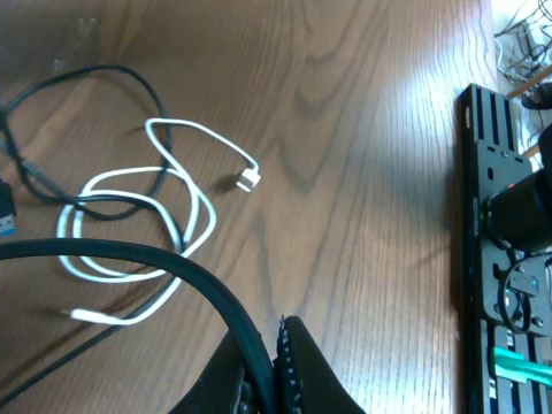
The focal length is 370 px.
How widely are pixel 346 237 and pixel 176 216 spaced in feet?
0.501

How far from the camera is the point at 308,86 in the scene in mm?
420

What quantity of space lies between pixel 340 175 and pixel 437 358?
7.26 inches

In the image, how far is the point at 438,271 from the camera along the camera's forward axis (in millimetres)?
353

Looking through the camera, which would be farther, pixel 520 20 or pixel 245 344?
pixel 520 20

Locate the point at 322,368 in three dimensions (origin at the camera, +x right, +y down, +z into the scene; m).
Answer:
(0.008, 0.029, 0.067)

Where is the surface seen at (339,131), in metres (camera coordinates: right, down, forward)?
(0.068, -0.081, 0.402)

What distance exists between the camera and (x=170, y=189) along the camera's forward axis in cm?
32.0

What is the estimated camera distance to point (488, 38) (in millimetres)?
570

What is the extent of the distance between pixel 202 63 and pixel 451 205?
30.3 cm

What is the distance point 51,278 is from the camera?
264mm

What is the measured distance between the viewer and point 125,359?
0.253m

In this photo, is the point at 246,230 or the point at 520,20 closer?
the point at 246,230

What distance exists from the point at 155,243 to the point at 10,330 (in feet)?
0.363

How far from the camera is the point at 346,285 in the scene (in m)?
0.322

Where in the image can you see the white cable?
(209, 216)

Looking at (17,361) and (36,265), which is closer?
(17,361)

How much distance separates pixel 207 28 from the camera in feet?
1.385

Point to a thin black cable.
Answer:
[106, 70]
